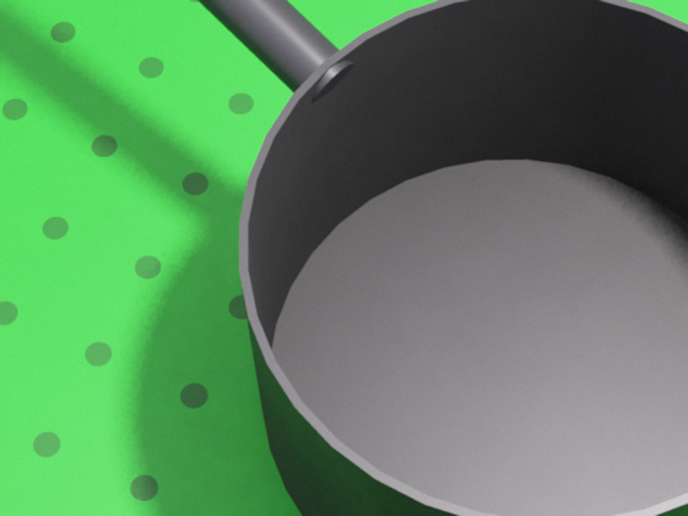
- Using depth, how far is point x=481, y=291 from point x=564, y=119? Give it in centimeters. Round it. Answer in a sentence.
- My estimate is 7 cm.
- distance camera point x=564, y=119
Give it in centimeters. Round it. Tell me briefly.
- Around 81 cm.
- Camera distance of point x=481, y=291? Give it in centimeters. Round it. Answer in a sentence.
- Point x=481, y=291 sits about 81 cm away.
- For this image, determine the depth of point x=520, y=22. Give it in centimeters. Round it. Tell me briefly.
- Looks like 75 cm.
